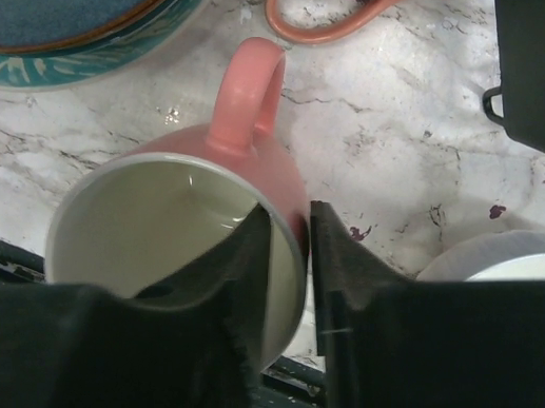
Q: Does a rightward nudge carry the teal plate at 7,71 toward the centre or away from the centre of the image?
A: toward the centre
Q: Scanning the photo from its right edge to its left, does the centre come after or before the teal plate at 7,71?
A: before
